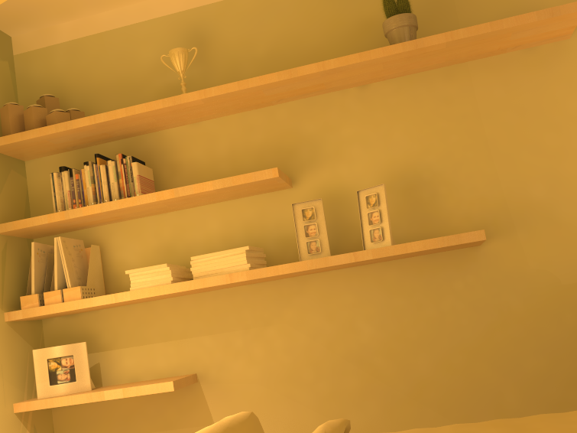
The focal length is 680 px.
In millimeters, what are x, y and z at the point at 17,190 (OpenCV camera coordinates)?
(-1321, -129, 3272)

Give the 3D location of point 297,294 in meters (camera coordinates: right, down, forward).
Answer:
(0.04, 0.35, 3.03)

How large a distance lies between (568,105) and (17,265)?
2.56m

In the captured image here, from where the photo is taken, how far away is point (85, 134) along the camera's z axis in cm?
312

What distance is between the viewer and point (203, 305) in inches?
122

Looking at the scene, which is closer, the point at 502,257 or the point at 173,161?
the point at 502,257

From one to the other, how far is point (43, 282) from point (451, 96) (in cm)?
203

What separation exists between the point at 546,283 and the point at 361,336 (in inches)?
31.2

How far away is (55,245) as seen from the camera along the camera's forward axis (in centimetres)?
301

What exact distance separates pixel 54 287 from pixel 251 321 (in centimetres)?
92

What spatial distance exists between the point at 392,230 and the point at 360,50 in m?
0.83

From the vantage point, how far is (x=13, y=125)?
312 cm

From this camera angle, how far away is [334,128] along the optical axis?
122 inches

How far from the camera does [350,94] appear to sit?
3089 millimetres

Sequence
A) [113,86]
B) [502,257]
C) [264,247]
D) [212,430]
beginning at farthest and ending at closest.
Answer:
[113,86]
[264,247]
[502,257]
[212,430]

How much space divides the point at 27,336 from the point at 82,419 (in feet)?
1.55

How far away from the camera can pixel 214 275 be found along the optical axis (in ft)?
9.41

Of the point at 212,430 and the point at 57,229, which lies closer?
the point at 212,430

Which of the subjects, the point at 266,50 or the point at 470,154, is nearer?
the point at 470,154

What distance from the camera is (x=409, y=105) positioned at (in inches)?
119

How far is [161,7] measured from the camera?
10.9ft

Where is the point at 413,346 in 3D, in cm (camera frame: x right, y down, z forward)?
(54, 55, 291)

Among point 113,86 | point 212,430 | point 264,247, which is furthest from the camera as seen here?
point 113,86
